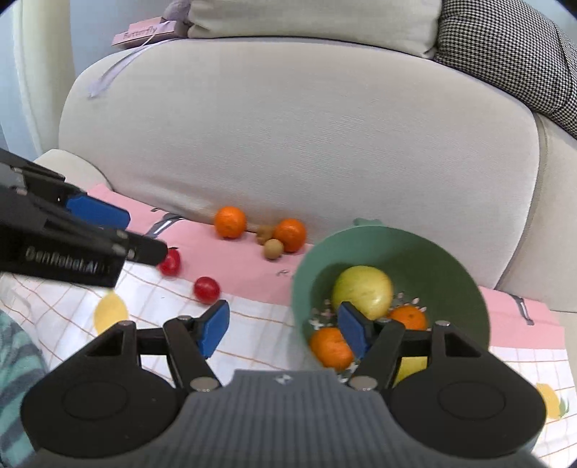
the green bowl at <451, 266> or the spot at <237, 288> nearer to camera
the green bowl at <451, 266>

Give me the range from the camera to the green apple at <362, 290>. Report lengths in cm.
24.5 cm

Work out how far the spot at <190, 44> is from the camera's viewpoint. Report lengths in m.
0.325 m

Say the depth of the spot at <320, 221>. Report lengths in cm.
36.0 cm

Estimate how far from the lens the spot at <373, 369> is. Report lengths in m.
0.062 m

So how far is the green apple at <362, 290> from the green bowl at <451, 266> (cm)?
10.7 cm

